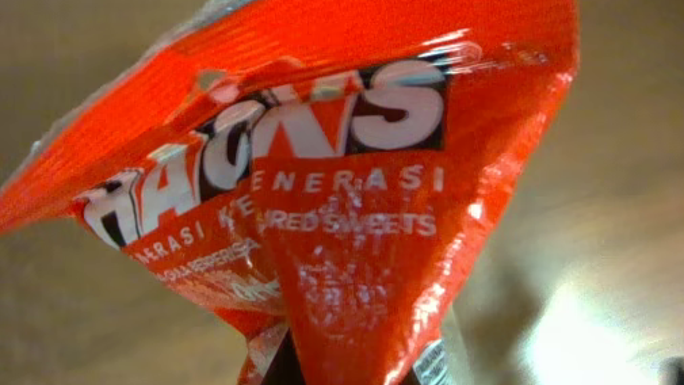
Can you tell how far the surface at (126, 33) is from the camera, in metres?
About 0.418 metres.
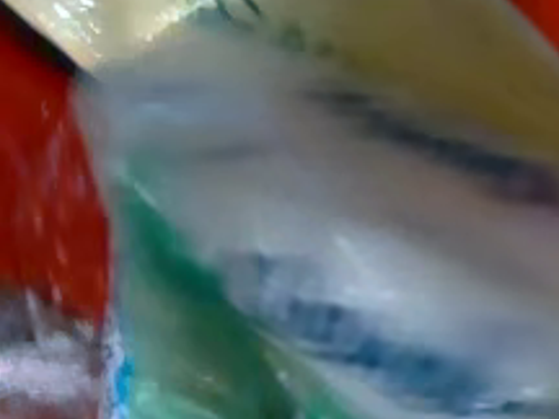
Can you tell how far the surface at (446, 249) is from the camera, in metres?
About 0.070 metres.
